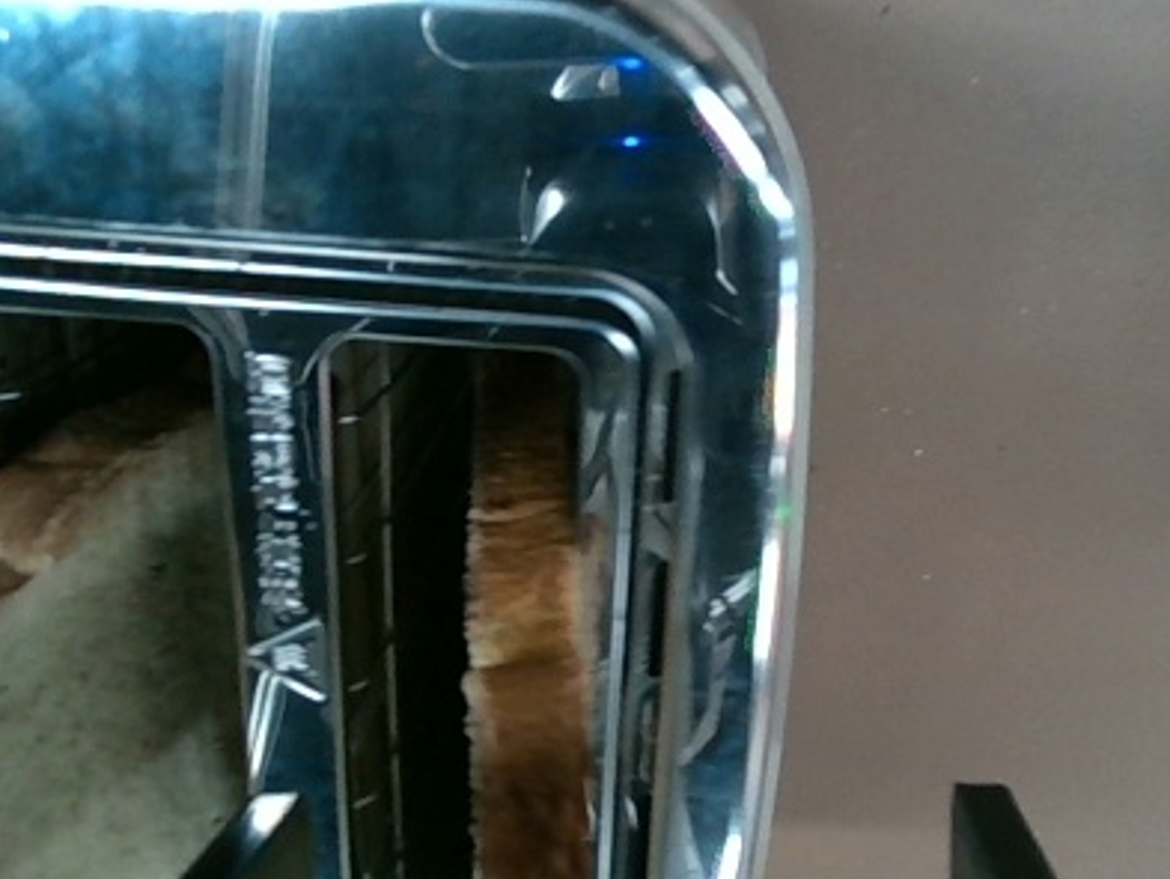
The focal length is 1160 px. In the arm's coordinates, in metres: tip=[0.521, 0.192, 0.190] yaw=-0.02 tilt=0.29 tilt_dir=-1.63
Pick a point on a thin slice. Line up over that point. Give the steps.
Thin slice: pixel (528, 734)
Spot straight below the gripper: (644, 738)
Gap right in the picture ≈ -0.013 m
Gap up in the picture ≈ 0.020 m
Picture right, in the arm's axes = (cos(yaw), sin(yaw)) = (cos(-0.02), sin(-0.02)) = (1.000, -0.020)
Picture up, in the arm's axes = (-sin(yaw), cos(yaw)) = (0.020, 1.000)
Move = gap right × picture right + gap up × picture up = -0.013 × (1.000, -0.020) + 0.020 × (0.020, 1.000) = (-0.013, 0.020) m
Goal = tip + move = (0.521, 0.192) + (-0.013, 0.020) = (0.508, 0.212) m
Distance to move = √((-0.013)² + 0.020²) = 0.024 m
Lined up before moving (within 0.02 m)? 0.024 ≥ 0.02, so no
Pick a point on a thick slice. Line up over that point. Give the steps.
Thick slice: pixel (19, 701)
Spot straight below the gripper: (644, 738)
Gap right in the picture ≈ -0.082 m
Gap up in the picture ≈ 0.024 m
Picture right, in the arm's axes = (cos(yaw), sin(yaw)) = (cos(-0.02), sin(-0.02)) = (1.000, -0.020)
Picture up, in the arm's axes = (-sin(yaw), cos(yaw)) = (0.020, 1.000)
Move = gap right × picture right + gap up × picture up = -0.082 × (1.000, -0.020) + 0.024 × (0.020, 1.000) = (-0.082, 0.026) m
Goal = tip + move = (0.521, 0.192) + (-0.082, 0.026) = (0.439, 0.218) m
Distance to move = √((-0.082)² + 0.026²) = 0.086 m
Lined up before moving (within 0.02 m)? 0.086 ≥ 0.02, so no
